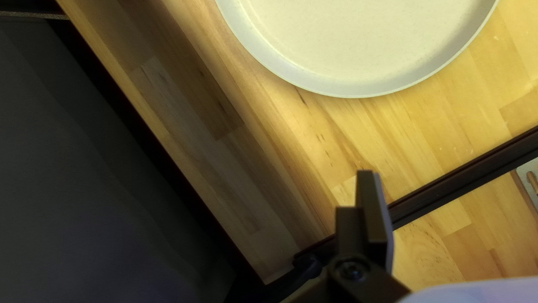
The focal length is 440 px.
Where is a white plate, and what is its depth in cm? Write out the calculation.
Location: (363, 7)
Edges: (230, 28), (481, 28)
Span in pixels = 481 - 230 = 251 px
True span ≈ 21.3 cm
Distance from the camera = focal length × true span / span in pixels = 440 × 21.3 / 251 = 37.3 cm
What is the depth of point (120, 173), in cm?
49.0
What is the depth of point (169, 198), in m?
0.520
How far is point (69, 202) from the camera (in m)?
0.421
